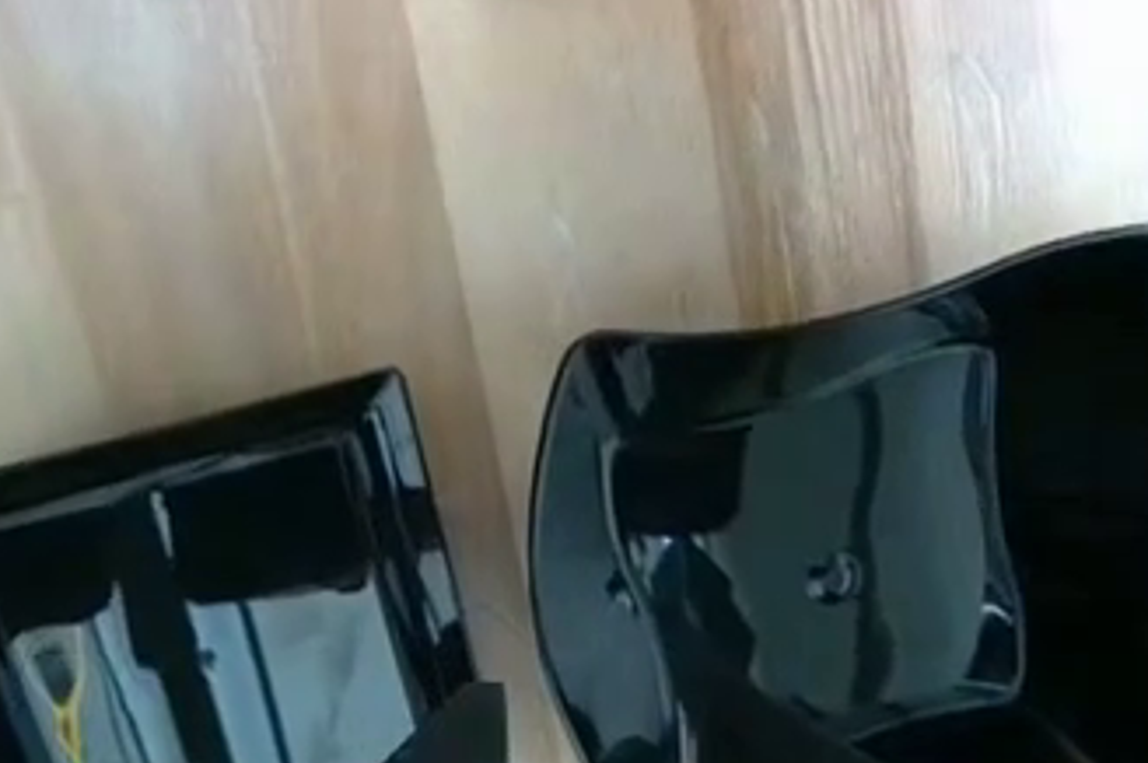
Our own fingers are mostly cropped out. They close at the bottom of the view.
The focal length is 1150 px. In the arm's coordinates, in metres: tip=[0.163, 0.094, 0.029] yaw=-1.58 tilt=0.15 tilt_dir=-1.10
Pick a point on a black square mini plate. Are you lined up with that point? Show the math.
Black square mini plate: pixel (159, 603)
Going straight down, the gripper lands at: (574, 622)
Offset right in the picture ≈ -0.050 m
Offset up in the picture ≈ 0.004 m
Picture right, in the arm's axes = (cos(yaw), sin(yaw)) = (cos(-1.58), sin(-1.58)) = (-0.009, -1.000)
Picture up, in the arm's axes = (-sin(yaw), cos(yaw)) = (1.000, -0.009)
Move = offset right × picture right + offset up × picture up = -0.050 × (-0.009, -1.000) + 0.004 × (1.000, -0.009) = (0.004, 0.050) m
Target = tip + move = (0.163, 0.094) + (0.004, 0.050) = (0.167, 0.144) m
Length of the move = √(0.004² + 0.050²) = 0.050 m
Lined up (within 0.02 m)? 0.050 ≥ 0.02, so no
